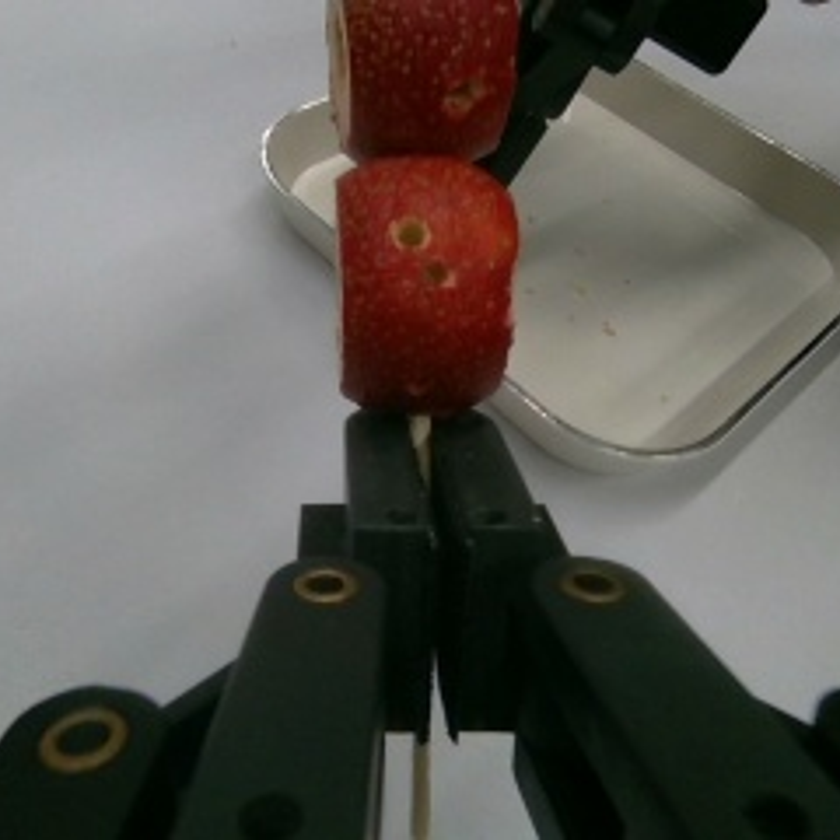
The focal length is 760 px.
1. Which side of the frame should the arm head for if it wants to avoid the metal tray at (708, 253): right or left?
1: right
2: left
2: left
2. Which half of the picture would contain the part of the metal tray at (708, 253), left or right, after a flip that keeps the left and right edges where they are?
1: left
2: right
2: right
